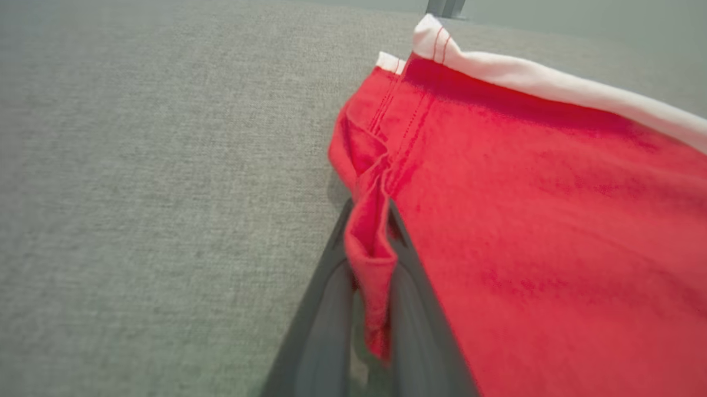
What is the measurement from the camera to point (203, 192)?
0.359ft

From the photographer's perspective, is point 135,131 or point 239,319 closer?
point 239,319

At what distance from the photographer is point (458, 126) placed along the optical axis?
14.0cm

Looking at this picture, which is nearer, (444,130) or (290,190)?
(290,190)

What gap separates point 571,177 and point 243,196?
0.144 m

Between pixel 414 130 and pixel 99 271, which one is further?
pixel 414 130

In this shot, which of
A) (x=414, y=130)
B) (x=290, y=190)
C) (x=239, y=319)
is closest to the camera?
(x=239, y=319)

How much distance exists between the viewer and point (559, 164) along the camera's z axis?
132 mm

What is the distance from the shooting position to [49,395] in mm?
74

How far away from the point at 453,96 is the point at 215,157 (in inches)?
4.72

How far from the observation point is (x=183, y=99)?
0.136 m

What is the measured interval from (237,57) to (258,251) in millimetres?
117

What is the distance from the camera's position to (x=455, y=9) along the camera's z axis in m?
0.485

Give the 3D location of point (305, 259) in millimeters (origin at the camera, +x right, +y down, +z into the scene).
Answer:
(-16, 21, 99)

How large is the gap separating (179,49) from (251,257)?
5.33 inches

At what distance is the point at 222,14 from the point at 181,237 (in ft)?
0.538

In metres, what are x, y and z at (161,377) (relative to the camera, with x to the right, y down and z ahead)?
(-0.053, 0.049, 0.079)

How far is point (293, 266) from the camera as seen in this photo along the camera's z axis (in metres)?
0.098

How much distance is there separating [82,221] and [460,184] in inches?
5.61

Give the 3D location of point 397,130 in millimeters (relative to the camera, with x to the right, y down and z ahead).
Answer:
(20, -32, 132)

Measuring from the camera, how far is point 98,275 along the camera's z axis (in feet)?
0.299

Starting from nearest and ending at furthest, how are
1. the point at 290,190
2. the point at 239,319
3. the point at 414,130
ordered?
the point at 239,319, the point at 290,190, the point at 414,130

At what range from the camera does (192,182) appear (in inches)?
4.39
